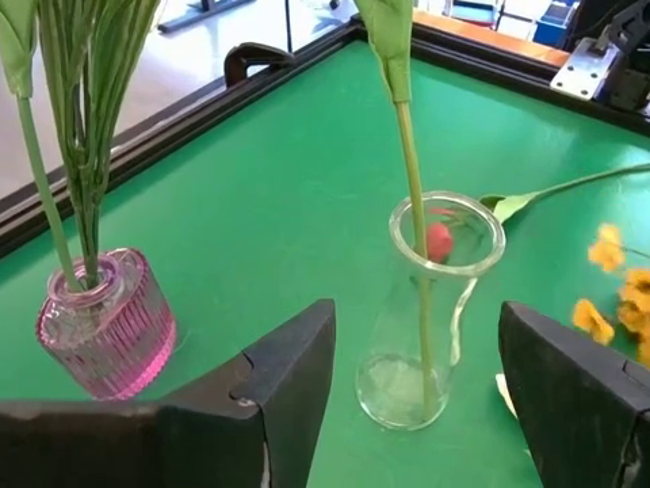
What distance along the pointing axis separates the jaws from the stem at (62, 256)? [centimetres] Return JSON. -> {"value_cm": 10.3}
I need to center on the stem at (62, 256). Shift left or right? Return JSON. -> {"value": "left"}
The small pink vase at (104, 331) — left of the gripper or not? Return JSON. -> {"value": true}
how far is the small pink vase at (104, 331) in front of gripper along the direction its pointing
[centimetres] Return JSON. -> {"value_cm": 10.0}
